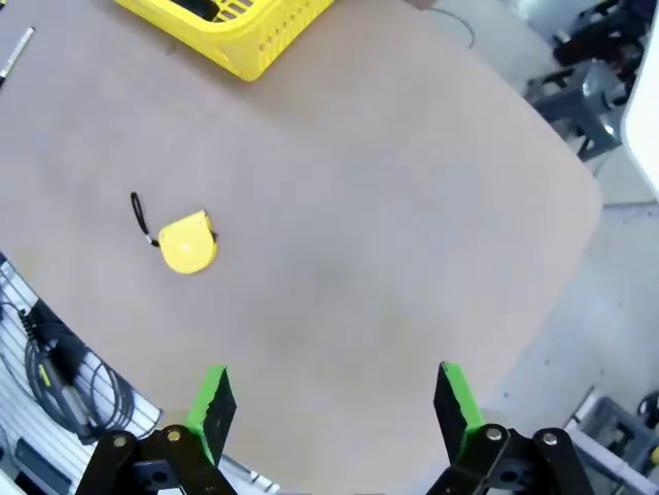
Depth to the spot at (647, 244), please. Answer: ~151 centimeters
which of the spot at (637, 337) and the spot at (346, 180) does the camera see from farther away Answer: the spot at (637, 337)
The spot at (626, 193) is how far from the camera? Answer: ~144 centimeters
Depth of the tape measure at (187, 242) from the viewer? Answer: ~38 centimeters
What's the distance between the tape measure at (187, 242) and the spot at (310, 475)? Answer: ~33 centimeters
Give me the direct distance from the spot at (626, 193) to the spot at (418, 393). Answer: ~178 centimeters
